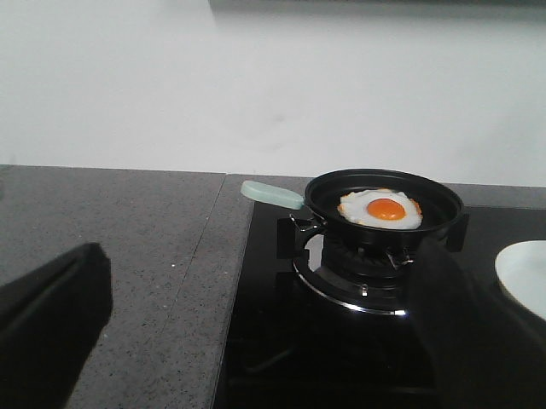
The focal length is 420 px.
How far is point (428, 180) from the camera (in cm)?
50.5
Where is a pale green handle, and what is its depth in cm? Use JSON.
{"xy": [260, 192], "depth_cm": 39.5}
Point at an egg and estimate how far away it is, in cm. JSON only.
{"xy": [380, 208], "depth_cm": 45.8}
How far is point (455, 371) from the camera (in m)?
0.083
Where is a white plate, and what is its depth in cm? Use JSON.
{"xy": [520, 264], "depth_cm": 48.0}
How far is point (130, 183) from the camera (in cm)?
69.9
